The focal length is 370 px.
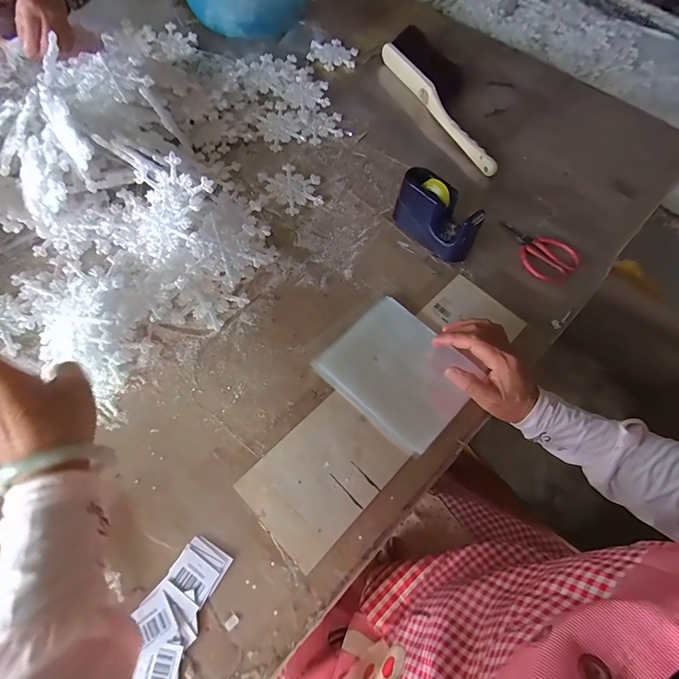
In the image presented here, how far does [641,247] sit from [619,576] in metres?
1.072

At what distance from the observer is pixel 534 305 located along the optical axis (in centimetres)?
54.9

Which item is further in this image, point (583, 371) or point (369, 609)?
point (583, 371)

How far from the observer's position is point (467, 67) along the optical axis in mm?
921

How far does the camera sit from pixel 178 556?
0.361 metres

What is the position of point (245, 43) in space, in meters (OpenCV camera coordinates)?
(-0.206, -0.646, 0.807)

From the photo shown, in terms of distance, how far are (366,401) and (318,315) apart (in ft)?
0.440

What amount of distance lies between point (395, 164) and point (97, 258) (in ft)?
1.648

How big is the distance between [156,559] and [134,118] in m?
0.612

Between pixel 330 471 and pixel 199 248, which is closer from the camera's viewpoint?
pixel 330 471

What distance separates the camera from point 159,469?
39.8 cm

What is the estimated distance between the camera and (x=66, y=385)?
0.283m

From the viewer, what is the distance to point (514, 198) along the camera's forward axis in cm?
67.9

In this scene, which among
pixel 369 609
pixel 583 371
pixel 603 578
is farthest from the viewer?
pixel 583 371

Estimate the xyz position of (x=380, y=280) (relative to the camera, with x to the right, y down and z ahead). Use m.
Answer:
(0.059, -0.086, 0.534)

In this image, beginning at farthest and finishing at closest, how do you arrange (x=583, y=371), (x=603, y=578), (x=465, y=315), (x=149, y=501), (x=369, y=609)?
(x=583, y=371) → (x=465, y=315) → (x=369, y=609) → (x=149, y=501) → (x=603, y=578)

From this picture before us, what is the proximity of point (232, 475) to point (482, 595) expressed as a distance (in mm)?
272

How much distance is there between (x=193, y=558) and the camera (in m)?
0.358

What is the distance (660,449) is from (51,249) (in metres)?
0.793

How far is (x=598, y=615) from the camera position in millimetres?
210

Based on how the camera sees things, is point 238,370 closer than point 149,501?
No

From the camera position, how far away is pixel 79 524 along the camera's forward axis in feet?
0.783

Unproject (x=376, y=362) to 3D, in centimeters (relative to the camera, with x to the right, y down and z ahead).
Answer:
(4.7, 2.9, 47.0)
